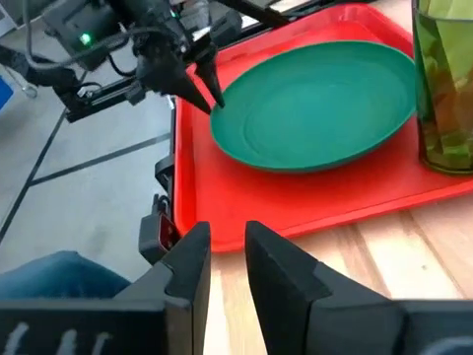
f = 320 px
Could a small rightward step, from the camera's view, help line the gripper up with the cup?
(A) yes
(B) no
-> A
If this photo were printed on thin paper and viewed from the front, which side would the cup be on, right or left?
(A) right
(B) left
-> A
